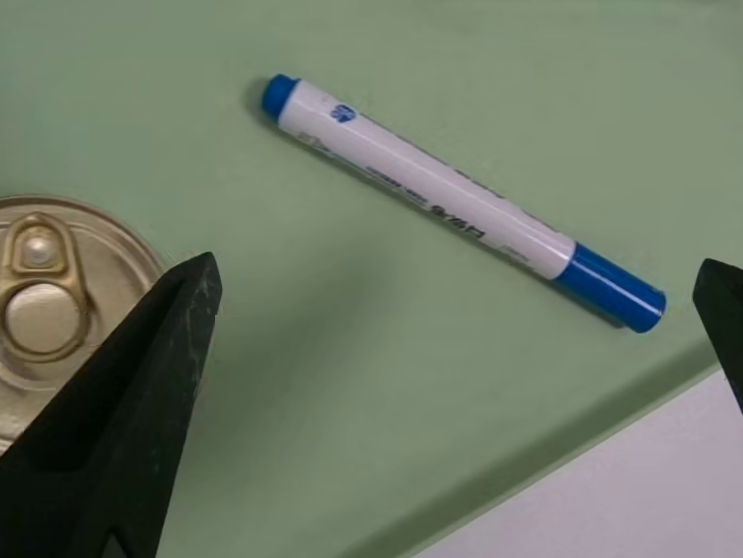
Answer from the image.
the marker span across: 0.015 metres
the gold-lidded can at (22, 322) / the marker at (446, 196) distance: 0.120 metres
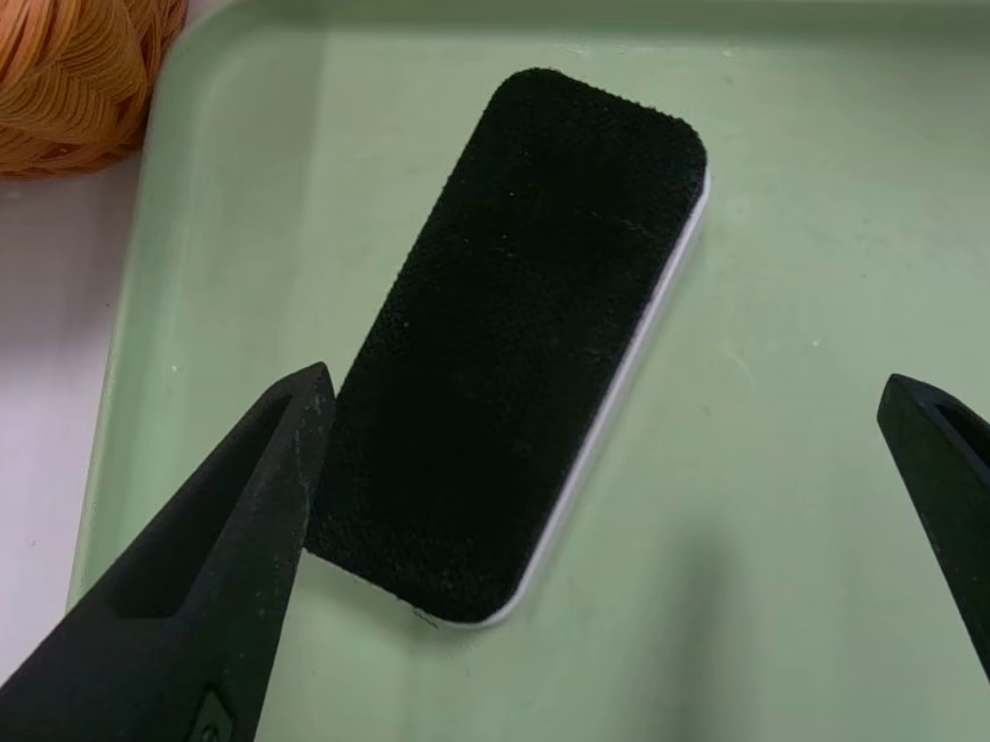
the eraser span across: 0.058 metres
